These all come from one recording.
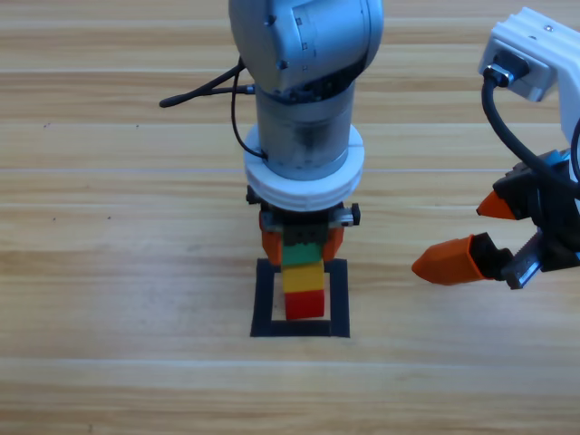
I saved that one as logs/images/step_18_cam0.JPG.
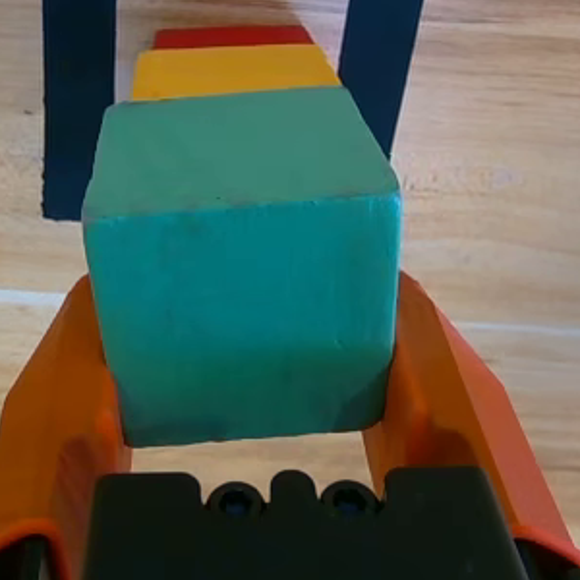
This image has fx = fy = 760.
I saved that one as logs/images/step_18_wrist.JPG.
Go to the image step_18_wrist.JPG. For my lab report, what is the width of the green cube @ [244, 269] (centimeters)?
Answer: 4.0
